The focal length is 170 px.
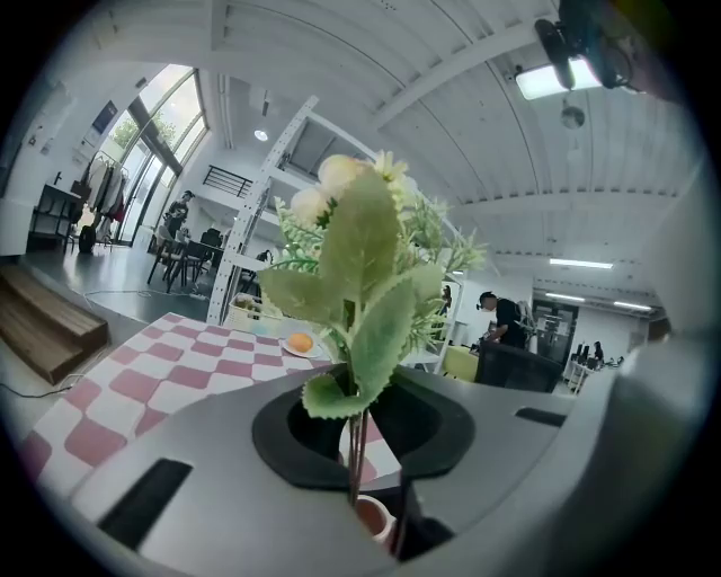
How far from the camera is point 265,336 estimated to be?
594 mm

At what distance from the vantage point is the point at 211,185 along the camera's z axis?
13.433 feet

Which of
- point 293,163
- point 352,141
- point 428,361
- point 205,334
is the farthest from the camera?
point 428,361

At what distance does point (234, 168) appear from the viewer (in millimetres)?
4316

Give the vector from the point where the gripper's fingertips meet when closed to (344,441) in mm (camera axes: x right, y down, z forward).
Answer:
(-33, 232, 130)

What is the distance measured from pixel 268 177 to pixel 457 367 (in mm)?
2657

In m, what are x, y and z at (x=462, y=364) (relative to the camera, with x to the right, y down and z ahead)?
(1.358, 1.064, 1.885)

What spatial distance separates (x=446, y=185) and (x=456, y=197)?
33.4 centimetres

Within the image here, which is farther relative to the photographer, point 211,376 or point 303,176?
point 303,176

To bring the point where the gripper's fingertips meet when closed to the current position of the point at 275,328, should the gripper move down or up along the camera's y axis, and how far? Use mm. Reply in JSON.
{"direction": "down", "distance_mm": 155}

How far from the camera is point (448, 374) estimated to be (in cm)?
200.8

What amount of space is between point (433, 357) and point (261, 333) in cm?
166.5

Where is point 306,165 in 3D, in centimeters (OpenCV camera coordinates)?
(-40.5, -93.8, 115.9)

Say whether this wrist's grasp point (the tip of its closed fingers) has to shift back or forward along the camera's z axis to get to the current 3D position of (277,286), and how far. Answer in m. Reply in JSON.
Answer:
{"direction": "back", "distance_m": 0.019}

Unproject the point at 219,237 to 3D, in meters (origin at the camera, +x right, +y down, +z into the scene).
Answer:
(-3.153, -1.042, 3.153)

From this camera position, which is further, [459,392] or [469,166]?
[469,166]

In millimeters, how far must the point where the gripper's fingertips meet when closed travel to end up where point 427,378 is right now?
43

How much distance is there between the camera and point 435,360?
163.6 cm

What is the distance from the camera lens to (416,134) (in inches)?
59.71

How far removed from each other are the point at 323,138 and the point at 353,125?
90.4 centimetres

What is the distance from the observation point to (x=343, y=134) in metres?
0.769

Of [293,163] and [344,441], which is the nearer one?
[344,441]

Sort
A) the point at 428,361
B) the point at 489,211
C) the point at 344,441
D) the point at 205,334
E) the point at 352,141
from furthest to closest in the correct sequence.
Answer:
the point at 489,211 > the point at 428,361 > the point at 352,141 > the point at 205,334 > the point at 344,441

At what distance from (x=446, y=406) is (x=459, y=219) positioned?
3431 mm

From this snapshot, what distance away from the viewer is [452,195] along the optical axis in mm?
2282

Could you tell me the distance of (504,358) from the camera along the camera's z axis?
0.703 m

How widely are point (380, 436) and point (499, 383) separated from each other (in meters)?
0.898
